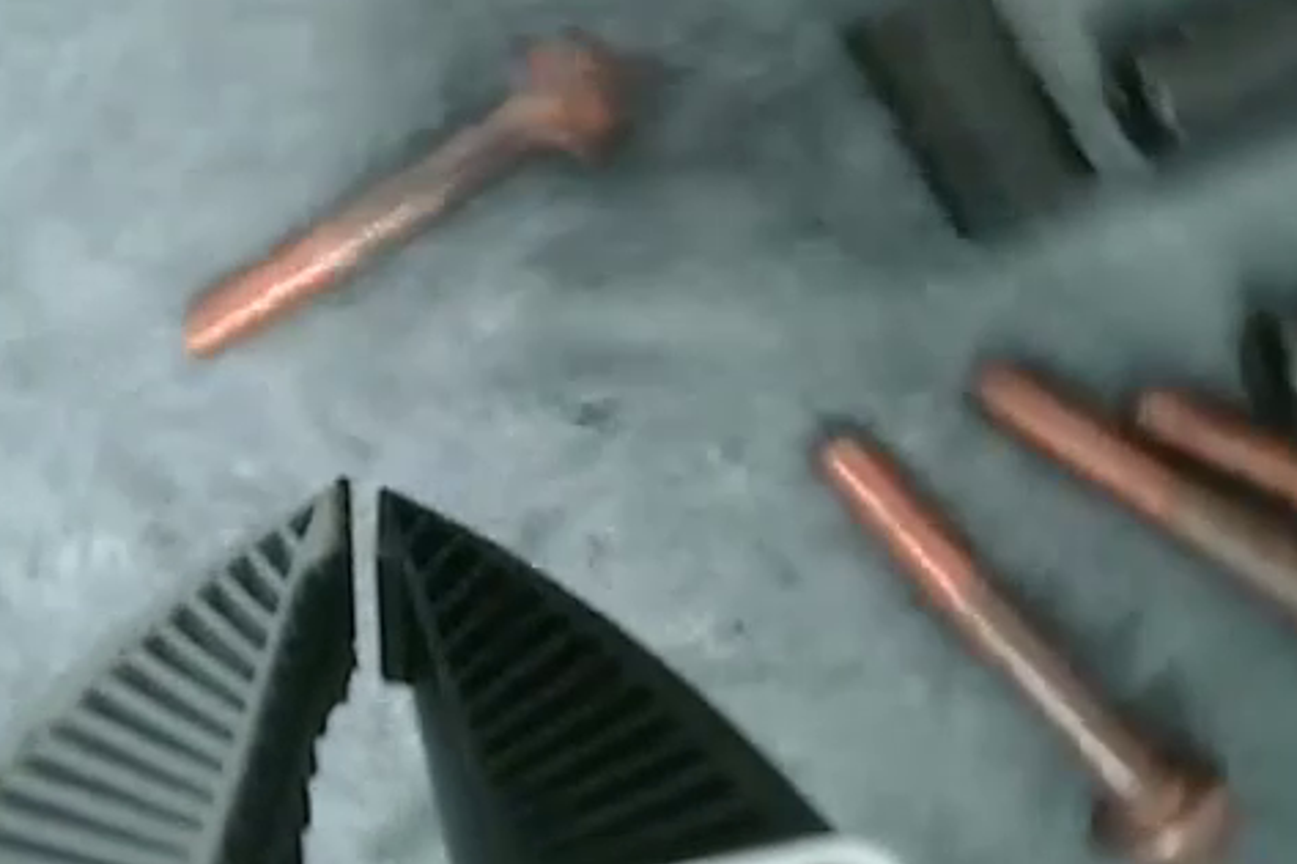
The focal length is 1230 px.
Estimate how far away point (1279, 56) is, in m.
0.155
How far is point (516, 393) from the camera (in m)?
0.185
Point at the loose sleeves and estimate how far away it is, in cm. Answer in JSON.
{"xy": [969, 113], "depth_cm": 15.9}
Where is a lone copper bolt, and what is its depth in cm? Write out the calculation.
Pixel: (409, 196)
Edge pixels: (201, 291), (626, 69)
Apparent size = √((626 - 201)² + (291 - 69)²) = 479 px
Physical size ≈ 7.3 cm
Depth = focal length × physical size / apparent size = 1230 × 7.3 / 479 = 18.7 cm
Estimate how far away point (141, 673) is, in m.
0.098
